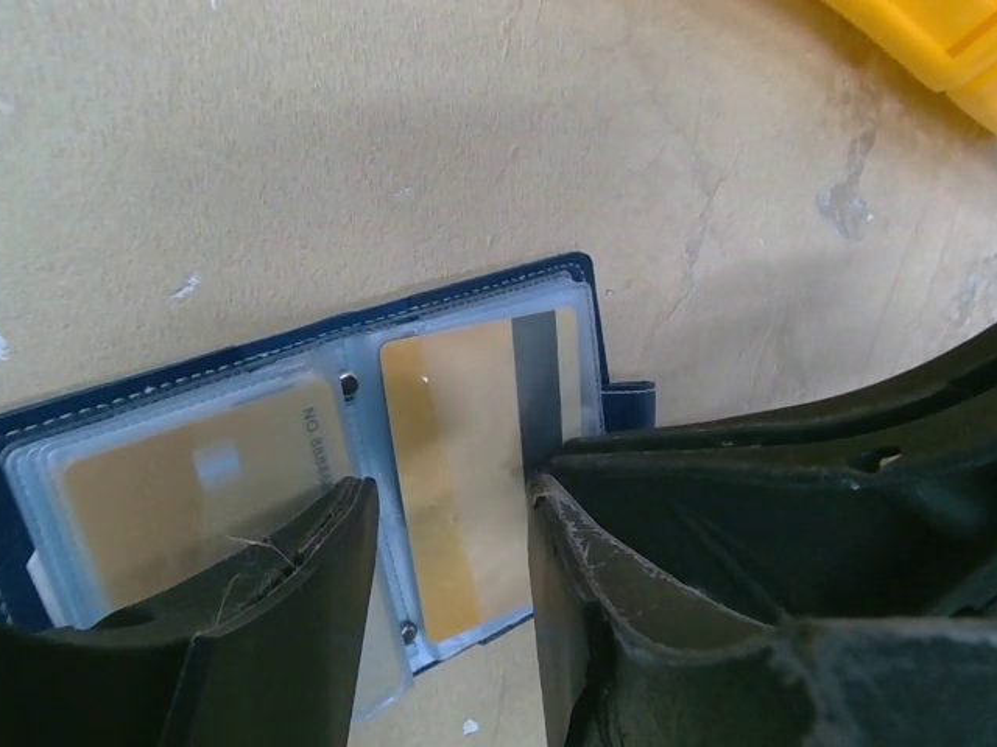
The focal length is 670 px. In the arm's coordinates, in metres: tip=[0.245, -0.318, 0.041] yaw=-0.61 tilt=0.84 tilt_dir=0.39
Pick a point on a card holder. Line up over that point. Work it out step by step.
Card holder: at (88, 489)
Where the gripper would land: (398, 463)
Error right in the image ≈ -0.069 m
Error up in the image ≈ 0.003 m
Image right, in the arm's axes = (cos(yaw), sin(yaw)) = (cos(-0.61), sin(-0.61)) = (0.820, -0.573)
Image up, in the arm's axes = (-sin(yaw), cos(yaw)) = (0.573, 0.820)
Move = error right × image right + error up × image up = -0.069 × (0.820, -0.573) + 0.003 × (0.573, 0.820) = (-0.055, 0.042) m
New position = tip + move = (0.245, -0.318) + (-0.055, 0.042) = (0.190, -0.276) m
Distance to move = √((-0.055)² + 0.042²) = 0.069 m
Lined up before moving (within 0.02 m)? 0.069 ≥ 0.02, so no
